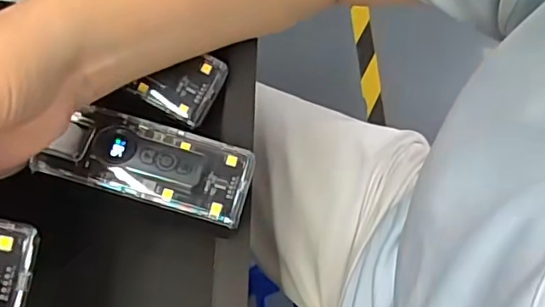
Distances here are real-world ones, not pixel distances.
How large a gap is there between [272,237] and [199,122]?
10.75 inches

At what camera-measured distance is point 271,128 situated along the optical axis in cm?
57.8

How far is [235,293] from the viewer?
31.1cm

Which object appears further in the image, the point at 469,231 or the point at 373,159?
the point at 373,159

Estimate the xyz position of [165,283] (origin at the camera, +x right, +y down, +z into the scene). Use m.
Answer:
(-0.058, 0.070, 0.308)

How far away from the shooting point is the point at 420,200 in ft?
1.00

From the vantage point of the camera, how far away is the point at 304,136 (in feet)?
1.91

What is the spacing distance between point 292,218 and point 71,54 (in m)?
0.36

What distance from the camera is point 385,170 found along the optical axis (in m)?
0.57

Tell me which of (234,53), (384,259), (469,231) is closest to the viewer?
(469,231)

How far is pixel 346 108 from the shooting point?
1.33m

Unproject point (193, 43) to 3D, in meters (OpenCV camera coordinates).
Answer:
(-0.042, -0.059, 0.307)

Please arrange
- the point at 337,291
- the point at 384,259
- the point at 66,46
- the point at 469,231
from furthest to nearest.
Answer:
the point at 337,291 → the point at 384,259 → the point at 469,231 → the point at 66,46

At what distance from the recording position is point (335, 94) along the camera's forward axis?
4.288ft

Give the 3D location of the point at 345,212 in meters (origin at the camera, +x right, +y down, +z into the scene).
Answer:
(0.071, 0.058, 0.563)

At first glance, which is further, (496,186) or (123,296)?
(123,296)

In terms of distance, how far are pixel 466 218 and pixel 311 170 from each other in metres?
0.31

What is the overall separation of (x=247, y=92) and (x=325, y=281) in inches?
11.09

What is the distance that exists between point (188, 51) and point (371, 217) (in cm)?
31.3

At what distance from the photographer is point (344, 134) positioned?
59.3 centimetres

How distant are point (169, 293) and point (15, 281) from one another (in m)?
0.10

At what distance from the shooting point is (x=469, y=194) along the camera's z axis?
0.848 ft

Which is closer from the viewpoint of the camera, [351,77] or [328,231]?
[328,231]
